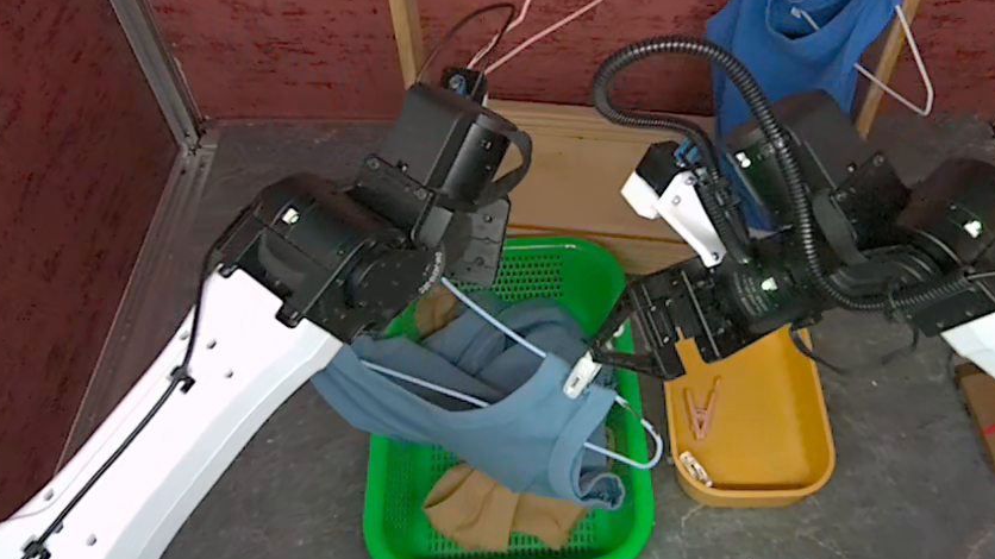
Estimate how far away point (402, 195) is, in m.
0.48
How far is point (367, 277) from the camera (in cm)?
43.5
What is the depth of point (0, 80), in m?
0.85
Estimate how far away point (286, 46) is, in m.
1.16
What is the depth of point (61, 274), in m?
0.95
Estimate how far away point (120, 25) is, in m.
1.09
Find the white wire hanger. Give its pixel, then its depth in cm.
(926, 110), 74.4 cm
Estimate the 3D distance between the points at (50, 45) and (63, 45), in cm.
2.2
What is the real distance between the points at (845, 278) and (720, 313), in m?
0.11
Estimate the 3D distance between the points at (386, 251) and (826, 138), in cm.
24.5
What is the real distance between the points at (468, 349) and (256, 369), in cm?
51.0
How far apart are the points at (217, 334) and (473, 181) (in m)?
0.16
